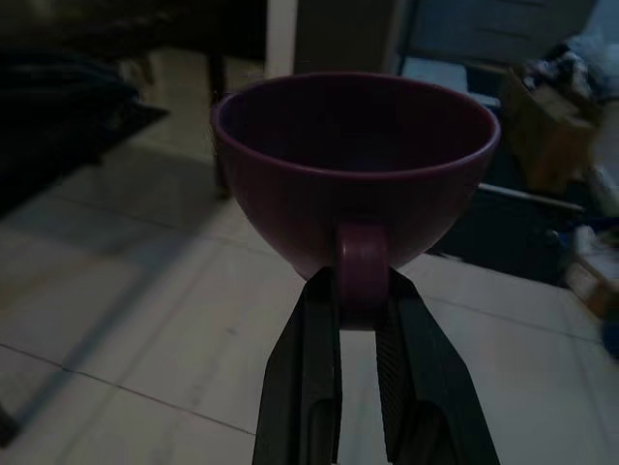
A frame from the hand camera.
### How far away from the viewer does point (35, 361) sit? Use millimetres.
Roughly 890 mm from the viewpoint.

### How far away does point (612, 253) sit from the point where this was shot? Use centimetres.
Depth: 125.1 cm.

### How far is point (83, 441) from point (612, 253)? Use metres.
The distance is about 1.536 m.

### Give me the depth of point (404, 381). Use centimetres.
Roughly 7.0 cm.

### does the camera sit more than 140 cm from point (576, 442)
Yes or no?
No

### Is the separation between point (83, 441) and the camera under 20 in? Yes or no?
No

